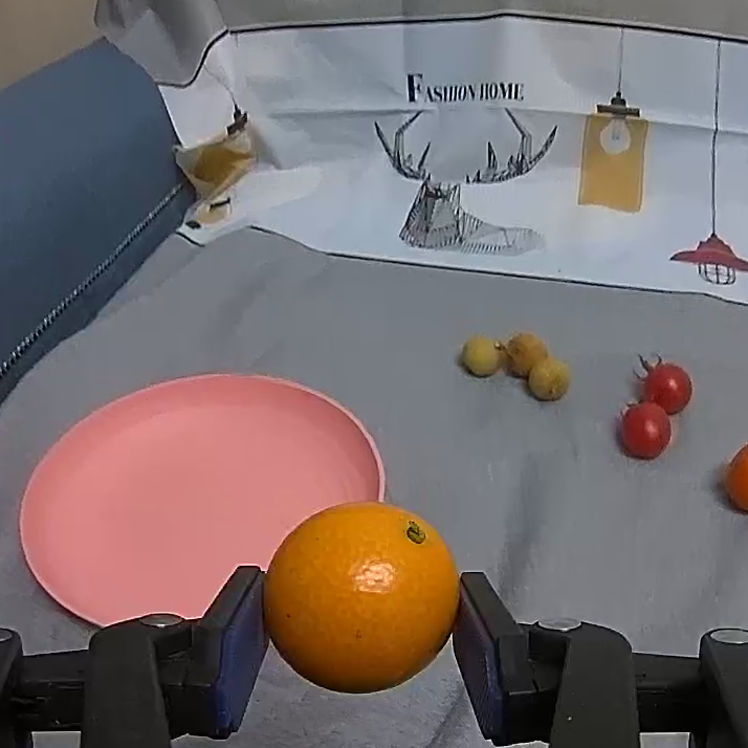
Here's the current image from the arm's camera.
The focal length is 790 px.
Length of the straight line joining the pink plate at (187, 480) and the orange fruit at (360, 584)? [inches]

About 13.3 inches.

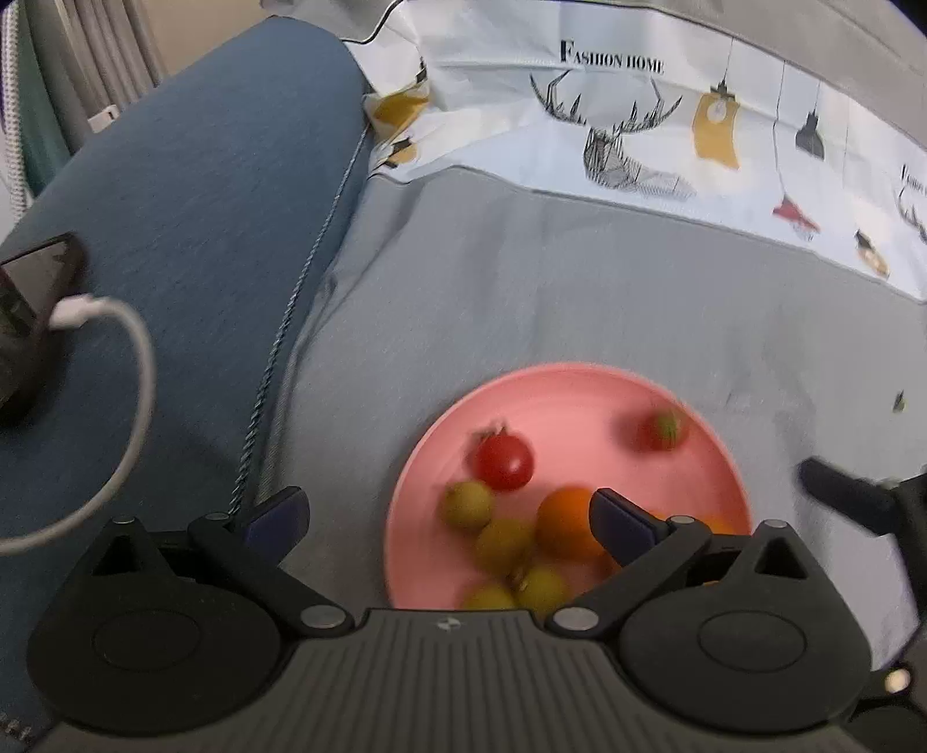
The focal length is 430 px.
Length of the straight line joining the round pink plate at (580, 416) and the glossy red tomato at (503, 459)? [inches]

About 2.3 inches.

